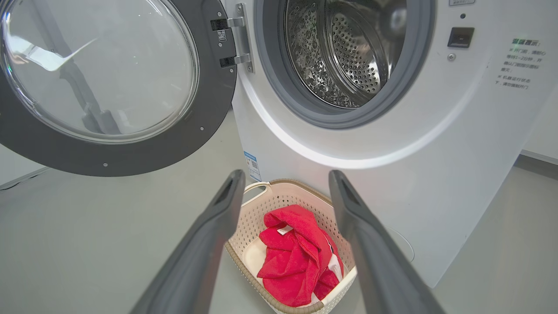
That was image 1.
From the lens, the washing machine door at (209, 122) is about 0.501 m away.
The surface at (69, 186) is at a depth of 0.888 m.
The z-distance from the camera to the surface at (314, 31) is 0.651 m.
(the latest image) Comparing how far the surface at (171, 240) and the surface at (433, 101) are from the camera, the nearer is the surface at (433, 101).
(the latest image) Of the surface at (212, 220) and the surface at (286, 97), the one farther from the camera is the surface at (286, 97).
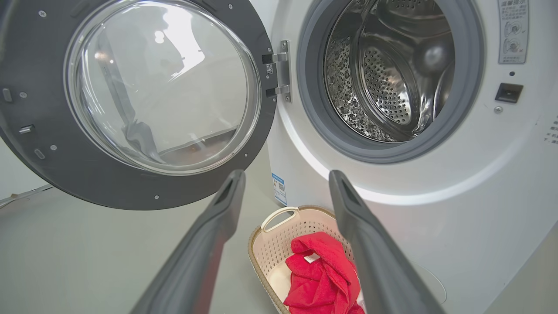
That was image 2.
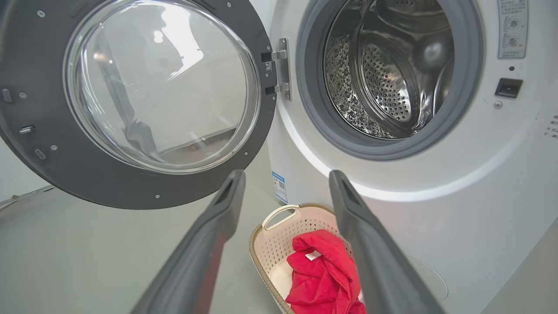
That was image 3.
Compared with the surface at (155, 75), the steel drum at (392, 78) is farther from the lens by 0.268 m.
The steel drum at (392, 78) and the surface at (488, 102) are 0.439 m apart.
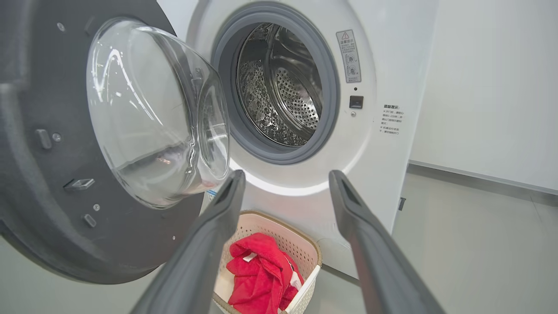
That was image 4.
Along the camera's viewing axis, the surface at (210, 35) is 0.452 m out.
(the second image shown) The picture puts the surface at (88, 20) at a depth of 0.284 m.
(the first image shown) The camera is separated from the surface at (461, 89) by 0.244 m.
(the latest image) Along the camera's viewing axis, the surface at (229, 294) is 0.534 m out.
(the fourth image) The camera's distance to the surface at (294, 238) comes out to 0.549 m.
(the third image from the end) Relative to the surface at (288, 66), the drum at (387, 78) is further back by 0.167 m.
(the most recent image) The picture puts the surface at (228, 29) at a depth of 0.420 m.
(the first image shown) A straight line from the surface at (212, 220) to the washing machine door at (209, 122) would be 0.459 m long.
